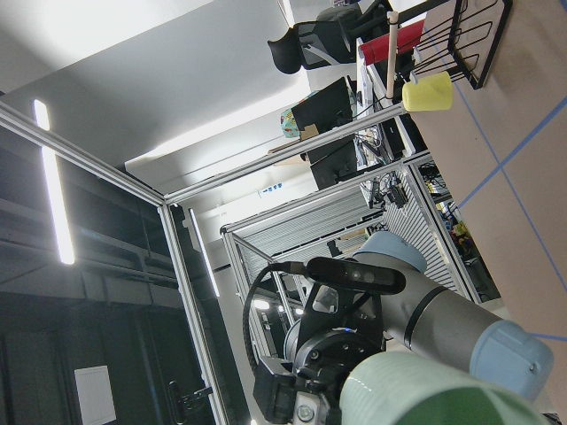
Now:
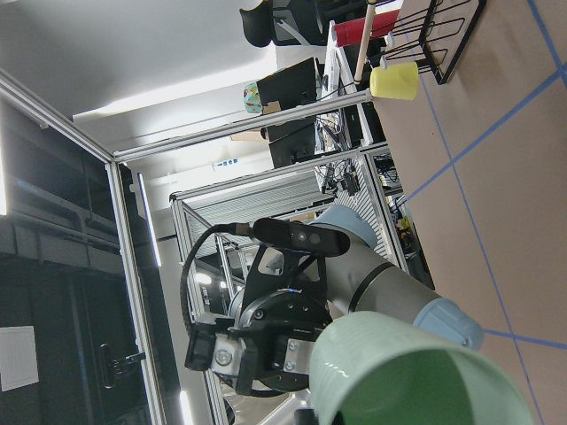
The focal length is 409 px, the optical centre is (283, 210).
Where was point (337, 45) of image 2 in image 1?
[366, 63]
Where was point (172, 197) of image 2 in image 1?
[222, 230]
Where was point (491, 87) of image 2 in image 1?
[530, 86]
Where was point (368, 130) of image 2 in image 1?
[409, 140]
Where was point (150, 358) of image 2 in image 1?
[216, 390]
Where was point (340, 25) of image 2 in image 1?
[366, 44]
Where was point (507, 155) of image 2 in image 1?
[558, 153]
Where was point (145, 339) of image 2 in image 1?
[210, 371]
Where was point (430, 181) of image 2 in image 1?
[480, 187]
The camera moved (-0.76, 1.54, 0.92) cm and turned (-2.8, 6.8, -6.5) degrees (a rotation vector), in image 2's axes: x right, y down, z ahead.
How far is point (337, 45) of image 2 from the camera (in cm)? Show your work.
In image 1: (366, 63)
Lens distortion: small
Corrected for the turn = (366, 63) rotated by (2.8, -6.8, 6.5) degrees = (335, 51)
Shift in y = 51 − 45 = 6 px, too small to triangulate
Estimated depth ≈ 124.7 cm
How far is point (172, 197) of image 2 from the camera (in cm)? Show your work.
In image 1: (222, 230)
Lens distortion: small
Corrected for the turn = (222, 230) rotated by (2.8, -6.8, 6.5) degrees = (171, 200)
Shift in y = 200 − 197 = 3 px, too small to triangulate
Estimated depth ≈ 211.5 cm
